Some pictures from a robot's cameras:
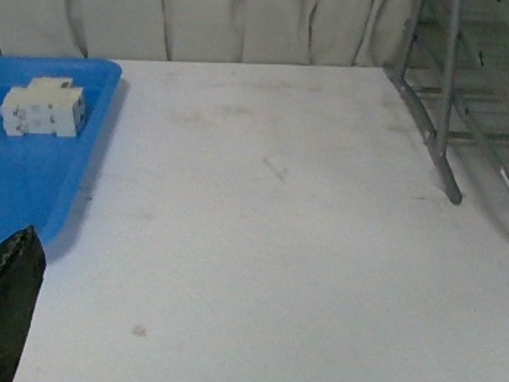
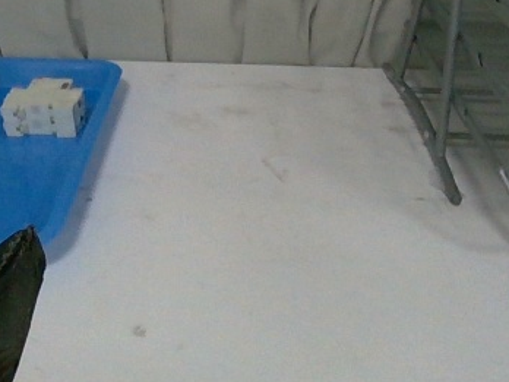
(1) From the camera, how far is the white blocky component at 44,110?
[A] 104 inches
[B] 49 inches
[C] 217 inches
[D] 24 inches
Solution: D
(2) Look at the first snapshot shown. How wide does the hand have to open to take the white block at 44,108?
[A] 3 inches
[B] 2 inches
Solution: A
